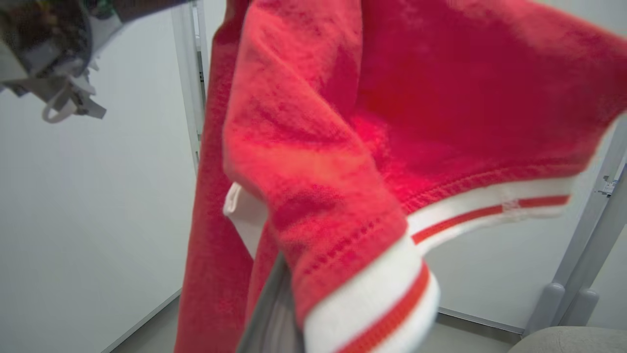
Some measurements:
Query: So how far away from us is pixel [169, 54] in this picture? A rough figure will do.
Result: About 22in.
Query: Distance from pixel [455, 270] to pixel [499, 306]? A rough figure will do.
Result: About 6in.
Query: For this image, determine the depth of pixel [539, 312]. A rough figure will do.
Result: About 22in.
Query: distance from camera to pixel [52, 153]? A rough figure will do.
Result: About 15in.
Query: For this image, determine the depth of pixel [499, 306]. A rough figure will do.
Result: About 23in.
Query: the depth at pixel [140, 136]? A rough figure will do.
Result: About 21in.
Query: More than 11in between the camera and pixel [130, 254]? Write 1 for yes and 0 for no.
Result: 1
